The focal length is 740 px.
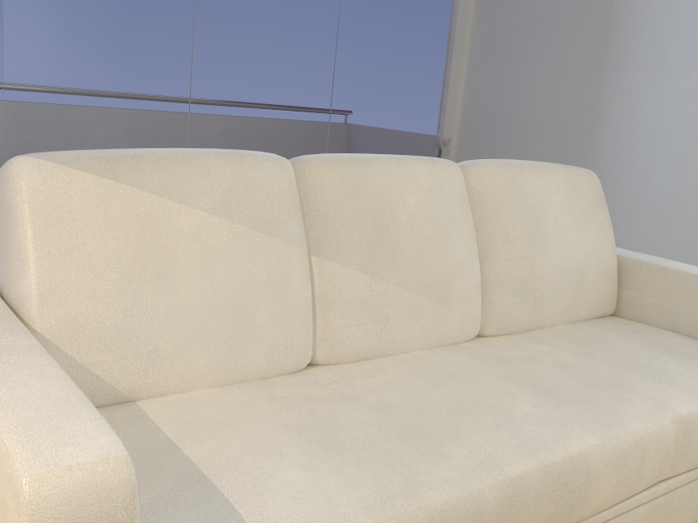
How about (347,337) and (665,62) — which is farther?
(665,62)

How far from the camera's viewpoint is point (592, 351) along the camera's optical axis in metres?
2.01

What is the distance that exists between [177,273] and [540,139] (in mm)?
3850

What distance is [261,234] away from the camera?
161 centimetres

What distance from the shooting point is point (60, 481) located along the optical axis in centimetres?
83

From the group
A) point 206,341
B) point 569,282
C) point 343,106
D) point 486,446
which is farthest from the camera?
point 343,106

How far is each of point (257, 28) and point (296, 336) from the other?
309 cm

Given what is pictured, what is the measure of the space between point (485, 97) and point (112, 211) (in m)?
4.20

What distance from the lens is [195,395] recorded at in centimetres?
149

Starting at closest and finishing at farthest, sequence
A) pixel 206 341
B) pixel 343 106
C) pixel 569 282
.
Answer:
pixel 206 341 < pixel 569 282 < pixel 343 106

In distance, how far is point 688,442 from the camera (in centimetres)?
172

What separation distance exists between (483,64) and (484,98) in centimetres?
24

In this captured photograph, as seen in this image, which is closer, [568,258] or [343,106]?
[568,258]

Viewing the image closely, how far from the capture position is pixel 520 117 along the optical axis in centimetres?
500

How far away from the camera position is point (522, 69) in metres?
4.95

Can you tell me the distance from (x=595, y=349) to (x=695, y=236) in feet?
8.02

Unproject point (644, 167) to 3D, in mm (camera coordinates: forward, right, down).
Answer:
(4320, 1716, -545)

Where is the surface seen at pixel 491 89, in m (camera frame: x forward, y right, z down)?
(5.17, 1.00, -1.21)

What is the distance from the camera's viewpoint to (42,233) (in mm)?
1341

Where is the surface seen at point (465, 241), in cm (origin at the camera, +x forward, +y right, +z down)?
(201, 31, -5)

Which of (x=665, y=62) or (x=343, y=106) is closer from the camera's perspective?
(x=665, y=62)

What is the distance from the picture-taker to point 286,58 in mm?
4476

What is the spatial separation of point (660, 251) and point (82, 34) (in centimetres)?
338
